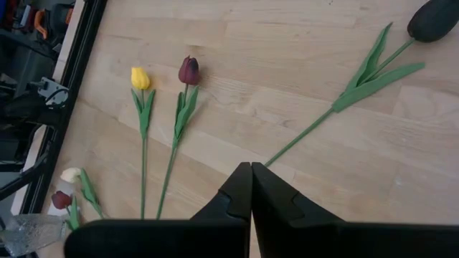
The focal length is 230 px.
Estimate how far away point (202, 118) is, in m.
0.387
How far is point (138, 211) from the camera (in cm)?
43.3
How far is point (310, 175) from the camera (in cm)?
29.0
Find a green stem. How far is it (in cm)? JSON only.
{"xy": [328, 112], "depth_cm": 28.8}
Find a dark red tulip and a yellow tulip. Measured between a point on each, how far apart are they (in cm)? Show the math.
Dark red tulip: at (188, 72), depth ~ 37.7 cm
Yellow tulip: at (139, 76), depth ~ 44.6 cm
Difference in the image plane ~ 10.9 cm
Depth difference = 44.6 - 37.7 = 6.9 cm
Total distance = sqrt(difference in the image plane**2 + depth difference**2) = sqrt(10.9**2 + 6.9**2) = 12.9 cm
